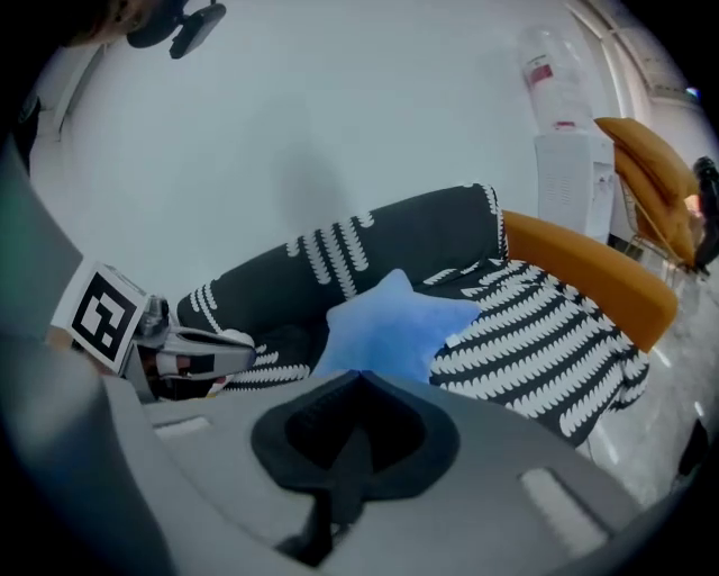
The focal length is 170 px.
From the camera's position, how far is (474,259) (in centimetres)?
51.9

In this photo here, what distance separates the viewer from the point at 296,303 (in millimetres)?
585

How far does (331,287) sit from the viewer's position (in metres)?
0.56

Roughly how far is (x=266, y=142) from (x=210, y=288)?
0.62 metres

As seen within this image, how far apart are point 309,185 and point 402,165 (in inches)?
12.27

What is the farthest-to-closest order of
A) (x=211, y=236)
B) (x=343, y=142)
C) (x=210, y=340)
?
(x=211, y=236) > (x=343, y=142) > (x=210, y=340)

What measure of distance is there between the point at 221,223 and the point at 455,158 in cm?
89.0

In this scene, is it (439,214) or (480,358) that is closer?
(480,358)

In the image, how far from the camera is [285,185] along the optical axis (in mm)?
488

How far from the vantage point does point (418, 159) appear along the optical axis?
0.47 meters

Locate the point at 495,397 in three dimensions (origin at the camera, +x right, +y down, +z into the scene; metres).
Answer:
(0.230, 0.185, 0.218)

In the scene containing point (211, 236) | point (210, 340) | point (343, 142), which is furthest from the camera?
point (211, 236)

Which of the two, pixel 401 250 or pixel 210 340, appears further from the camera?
pixel 401 250

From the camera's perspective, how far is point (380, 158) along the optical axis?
463 millimetres

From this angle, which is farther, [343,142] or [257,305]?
[257,305]

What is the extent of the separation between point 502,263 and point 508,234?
114mm

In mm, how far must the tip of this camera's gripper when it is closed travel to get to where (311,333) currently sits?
486

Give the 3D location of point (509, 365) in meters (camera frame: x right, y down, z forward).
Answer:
(0.281, 0.142, 0.248)

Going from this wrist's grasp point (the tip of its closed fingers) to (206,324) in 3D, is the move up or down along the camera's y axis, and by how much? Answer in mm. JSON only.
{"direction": "down", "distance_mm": 114}

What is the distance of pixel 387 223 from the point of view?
506 mm

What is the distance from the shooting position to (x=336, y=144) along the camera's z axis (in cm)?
43.8

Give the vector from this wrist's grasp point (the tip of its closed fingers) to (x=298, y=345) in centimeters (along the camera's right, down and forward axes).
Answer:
(-19.7, 12.7, 41.0)

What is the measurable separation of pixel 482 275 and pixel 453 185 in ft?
1.08

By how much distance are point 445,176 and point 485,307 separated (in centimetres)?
45.5

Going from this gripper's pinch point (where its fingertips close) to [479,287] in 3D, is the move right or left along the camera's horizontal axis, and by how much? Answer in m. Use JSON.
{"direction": "right", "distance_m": 0.352}

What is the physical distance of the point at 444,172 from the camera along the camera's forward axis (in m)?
0.48

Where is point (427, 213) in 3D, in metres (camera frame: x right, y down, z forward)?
(0.210, -0.245, 0.496)
